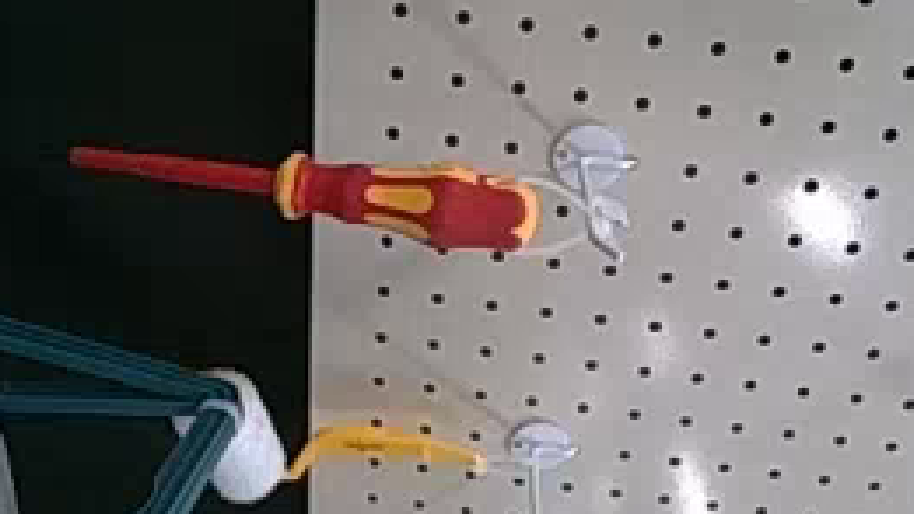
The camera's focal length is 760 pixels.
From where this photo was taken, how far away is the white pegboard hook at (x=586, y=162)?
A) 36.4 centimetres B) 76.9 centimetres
A
